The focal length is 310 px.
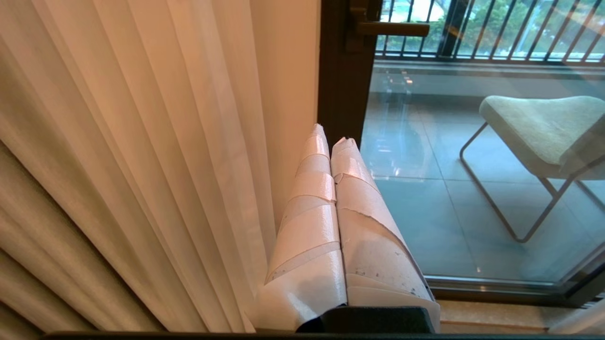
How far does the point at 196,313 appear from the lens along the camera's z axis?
85.7cm

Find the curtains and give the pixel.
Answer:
[141, 141]

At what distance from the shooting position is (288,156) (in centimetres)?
68.2
